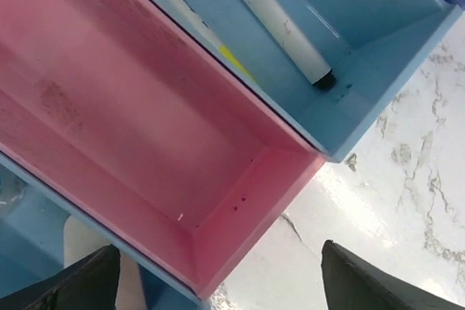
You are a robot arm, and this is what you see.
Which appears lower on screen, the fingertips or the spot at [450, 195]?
The fingertips
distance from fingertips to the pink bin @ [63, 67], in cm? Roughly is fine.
13 cm
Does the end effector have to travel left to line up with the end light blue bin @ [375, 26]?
No
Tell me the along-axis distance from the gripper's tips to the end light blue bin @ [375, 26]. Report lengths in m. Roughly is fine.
0.10 m
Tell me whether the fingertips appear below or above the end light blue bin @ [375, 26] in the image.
Below
